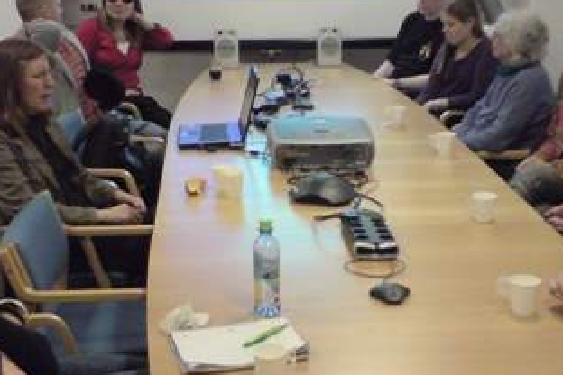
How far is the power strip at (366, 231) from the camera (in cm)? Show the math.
Edges: (343, 236), (394, 237)
True size ≈ 13.1 cm
Size in the image = √((394 − 343)² + (237 − 236)²) = 51 px
Focal length ≈ 870 px
Distance from the camera = focal length × true size / size in the image = 870 × 13.1 / 51 = 223.5 cm
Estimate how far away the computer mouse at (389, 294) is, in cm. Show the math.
Edges: (370, 288), (408, 298)
True size ≈ 8.5 cm
Size in the image = √((408 − 370)² + (298 − 288)²) = 39 px
Distance from the camera = focal length × true size / size in the image = 870 × 8.5 / 39 = 189.6 cm
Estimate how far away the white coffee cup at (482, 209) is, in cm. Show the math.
Edges: (484, 191), (484, 223)
True size ≈ 9.1 cm
Size in the image = 223 − 191 = 32 px
Distance from the camera = focal length × true size / size in the image = 870 × 9.1 / 32 = 247.4 cm
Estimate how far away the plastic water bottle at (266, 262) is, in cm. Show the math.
Edges: (265, 218), (266, 317)
True size ≈ 21.1 cm
Size in the image = √((266 − 265)² + (317 − 218)²) = 99 px
Distance from the camera = focal length × true size / size in the image = 870 × 21.1 / 99 = 185.4 cm
